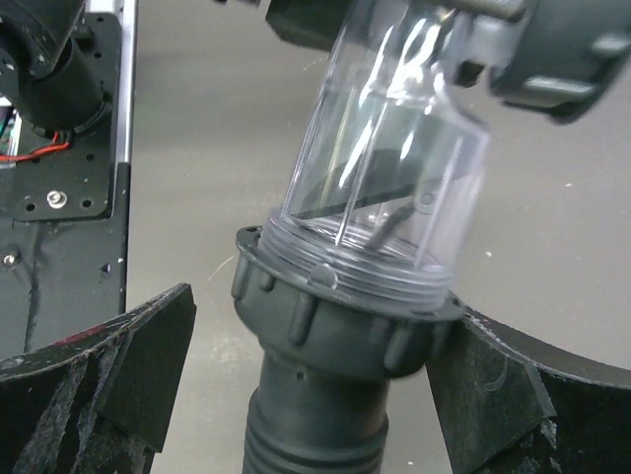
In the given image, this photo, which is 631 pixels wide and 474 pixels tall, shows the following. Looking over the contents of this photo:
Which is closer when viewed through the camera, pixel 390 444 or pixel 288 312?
pixel 288 312

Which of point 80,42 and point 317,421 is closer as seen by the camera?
point 317,421

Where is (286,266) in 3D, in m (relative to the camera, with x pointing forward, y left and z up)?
(0.093, 0.007, -0.006)

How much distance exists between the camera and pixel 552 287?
0.310 metres

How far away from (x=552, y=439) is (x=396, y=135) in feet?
0.222

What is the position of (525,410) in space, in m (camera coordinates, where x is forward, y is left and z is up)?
(0.075, -0.041, -0.033)

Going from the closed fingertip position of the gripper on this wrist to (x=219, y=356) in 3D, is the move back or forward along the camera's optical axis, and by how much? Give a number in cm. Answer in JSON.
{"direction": "forward", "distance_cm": 12.6}

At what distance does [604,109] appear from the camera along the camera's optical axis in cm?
36.8

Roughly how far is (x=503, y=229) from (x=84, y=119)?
0.350m

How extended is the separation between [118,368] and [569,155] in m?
0.396

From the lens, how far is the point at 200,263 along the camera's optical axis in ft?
0.965

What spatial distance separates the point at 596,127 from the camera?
0.360 m

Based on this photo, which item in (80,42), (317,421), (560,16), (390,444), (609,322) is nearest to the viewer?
(560,16)

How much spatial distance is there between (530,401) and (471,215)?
272mm

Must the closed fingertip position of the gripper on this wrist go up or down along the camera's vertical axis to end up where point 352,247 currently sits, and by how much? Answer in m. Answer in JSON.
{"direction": "up", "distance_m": 0.018}

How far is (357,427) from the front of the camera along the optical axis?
10.7 centimetres

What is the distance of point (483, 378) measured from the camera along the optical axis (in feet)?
0.303

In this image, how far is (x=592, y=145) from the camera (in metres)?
0.354

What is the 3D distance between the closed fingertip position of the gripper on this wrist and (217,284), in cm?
15.8

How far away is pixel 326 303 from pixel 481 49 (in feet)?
0.229

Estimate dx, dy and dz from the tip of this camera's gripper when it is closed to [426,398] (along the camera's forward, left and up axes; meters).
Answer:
(0.128, -0.084, -0.094)

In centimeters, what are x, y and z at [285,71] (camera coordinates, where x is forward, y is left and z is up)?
(35.3, 2.8, 15.4)

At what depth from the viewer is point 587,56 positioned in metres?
0.079

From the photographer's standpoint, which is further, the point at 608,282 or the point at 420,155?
the point at 608,282

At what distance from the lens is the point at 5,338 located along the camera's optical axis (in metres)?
0.264

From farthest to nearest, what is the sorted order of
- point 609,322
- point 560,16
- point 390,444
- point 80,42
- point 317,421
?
point 80,42 → point 609,322 → point 390,444 → point 317,421 → point 560,16

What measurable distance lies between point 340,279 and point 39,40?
230mm
